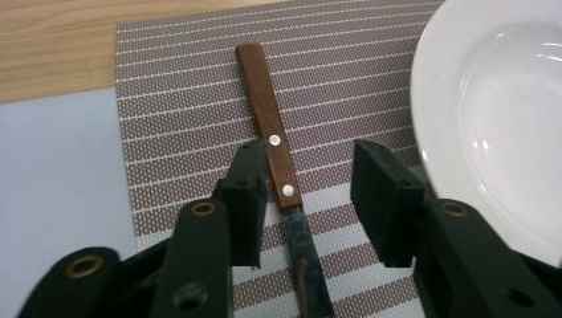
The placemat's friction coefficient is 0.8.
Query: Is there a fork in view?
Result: No, there isn't a fork.
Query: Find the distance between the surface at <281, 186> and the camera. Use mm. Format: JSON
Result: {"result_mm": 150}
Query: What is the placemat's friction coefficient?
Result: 0.8
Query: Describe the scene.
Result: A knife with a brown wooden handle lies on a brown and white striped placemat, with a white plate to its right. A plain pale sheet or board is on the left, and a light wooden surface shows at the top left. Two black gripper fingers reach in from the bottom.
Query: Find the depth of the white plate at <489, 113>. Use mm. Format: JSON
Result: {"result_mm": 184}
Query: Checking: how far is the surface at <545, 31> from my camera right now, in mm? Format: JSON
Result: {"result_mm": 186}
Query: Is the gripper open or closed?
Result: It is open.
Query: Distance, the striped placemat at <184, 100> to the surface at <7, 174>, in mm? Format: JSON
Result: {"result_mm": 93}
